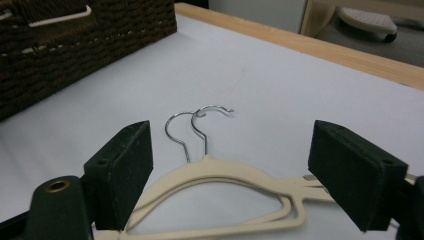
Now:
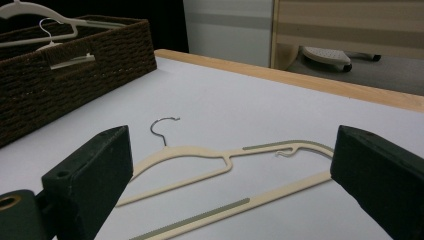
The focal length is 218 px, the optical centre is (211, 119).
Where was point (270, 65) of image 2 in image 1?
[300, 30]
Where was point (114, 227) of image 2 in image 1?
out of view
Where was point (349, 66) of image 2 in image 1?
[393, 36]
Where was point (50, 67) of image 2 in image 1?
[29, 25]
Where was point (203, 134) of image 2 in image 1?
[246, 144]
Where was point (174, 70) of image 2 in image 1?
[199, 35]
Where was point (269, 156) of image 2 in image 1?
hidden
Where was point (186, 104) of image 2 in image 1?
[218, 90]
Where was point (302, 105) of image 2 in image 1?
[388, 108]
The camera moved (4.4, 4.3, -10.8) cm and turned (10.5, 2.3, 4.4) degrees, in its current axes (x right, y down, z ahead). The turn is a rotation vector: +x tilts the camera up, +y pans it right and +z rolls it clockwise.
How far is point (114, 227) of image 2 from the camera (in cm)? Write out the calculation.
In image 1: out of view, so can't triangulate
Depth by eye ≈ 22.8 cm
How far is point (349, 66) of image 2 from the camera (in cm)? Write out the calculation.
In image 1: (393, 36)
Lens distortion: small
Corrected for the turn = (393, 36) rotated by (-10.5, -2.3, -4.4) degrees = (365, 69)
Disparity in x = 365 − 349 = 16 px
Pixels from centre = 365 − 211 = 154 px
Depth = (focal length × move right − pixels from centre × move ahead) / disparity = (218 × 4.4 − 154 × (-10.8)) / 16 = (959.2 − (-1663.2)) / 16 = 2622.4 / 16 = 163.9 cm
